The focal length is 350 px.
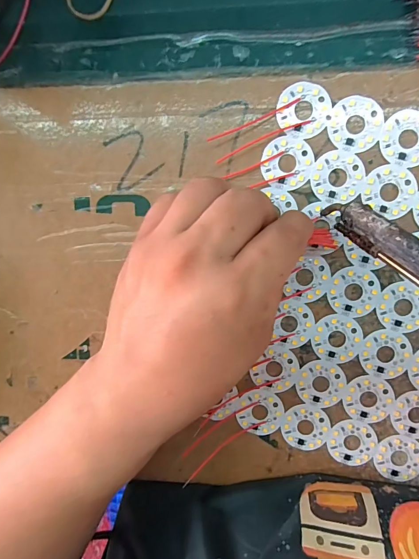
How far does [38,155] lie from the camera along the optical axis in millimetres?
232

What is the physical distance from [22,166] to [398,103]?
0.233 metres

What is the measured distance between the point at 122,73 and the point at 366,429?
0.270m

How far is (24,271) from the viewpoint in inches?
9.50

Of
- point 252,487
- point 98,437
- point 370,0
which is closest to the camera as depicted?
point 98,437

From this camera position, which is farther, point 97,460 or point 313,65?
point 313,65

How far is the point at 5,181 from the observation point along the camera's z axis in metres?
0.237

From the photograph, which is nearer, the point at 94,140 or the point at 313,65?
the point at 313,65

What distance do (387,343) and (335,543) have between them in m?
0.111

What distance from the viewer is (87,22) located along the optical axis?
0.220 m

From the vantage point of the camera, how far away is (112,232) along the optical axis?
229 millimetres

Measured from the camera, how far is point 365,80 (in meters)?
0.194

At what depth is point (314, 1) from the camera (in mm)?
196

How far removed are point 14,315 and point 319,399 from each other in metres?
0.211

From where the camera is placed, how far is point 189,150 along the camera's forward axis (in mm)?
215

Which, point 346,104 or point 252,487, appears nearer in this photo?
point 346,104

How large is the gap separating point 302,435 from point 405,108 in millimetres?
206

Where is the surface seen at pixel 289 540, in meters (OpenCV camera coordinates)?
(0.041, 0.132, 0.175)

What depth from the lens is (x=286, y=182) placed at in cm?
20.6

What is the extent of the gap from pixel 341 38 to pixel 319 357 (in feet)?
0.616

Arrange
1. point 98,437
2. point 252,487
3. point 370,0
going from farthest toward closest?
point 252,487, point 370,0, point 98,437

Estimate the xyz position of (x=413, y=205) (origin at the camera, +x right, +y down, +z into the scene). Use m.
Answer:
(0.119, -0.042, 0.195)

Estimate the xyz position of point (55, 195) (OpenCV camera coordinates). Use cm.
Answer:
(-9.8, -5.4, 23.1)
